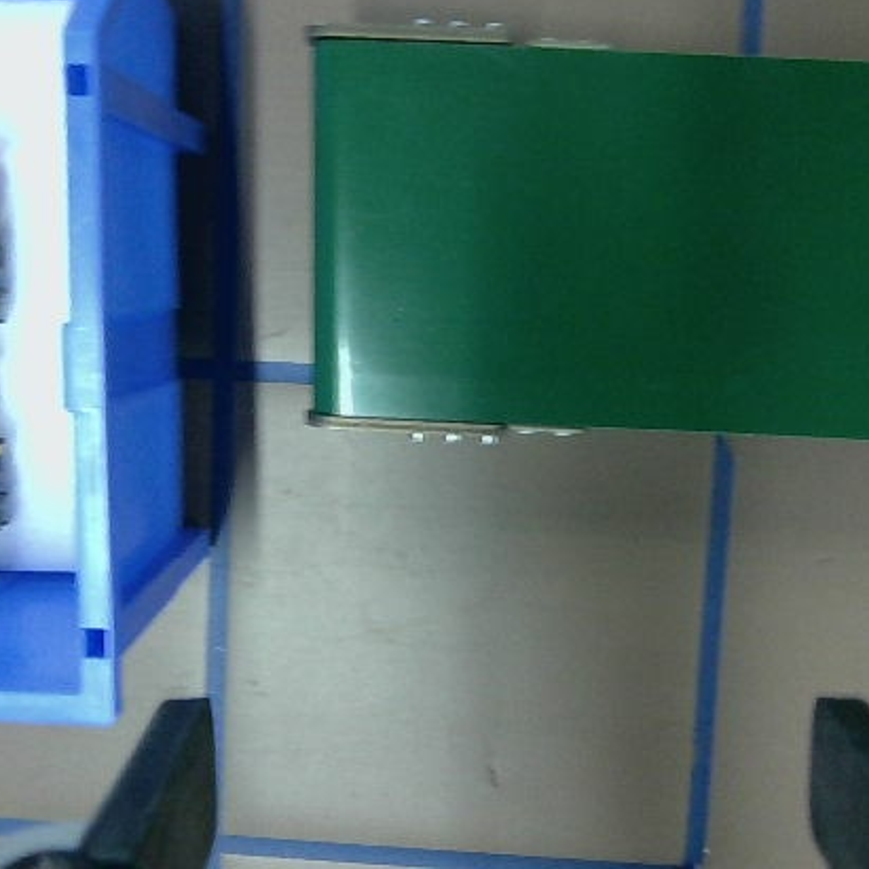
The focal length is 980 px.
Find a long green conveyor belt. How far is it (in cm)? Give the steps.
Position in the image: (631, 239)
Edge pixels: (708, 430), (723, 58)
Span in the image = sqrt((723 - 708)^2 + (430 - 58)^2) = 372 px
Actual span: about 14.8 cm
Depth = focal length * actual span / span in the image = 980 * 14.8 / 372 = 39.0 cm
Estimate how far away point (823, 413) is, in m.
0.40
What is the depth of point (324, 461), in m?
0.47
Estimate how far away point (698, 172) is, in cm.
39.2
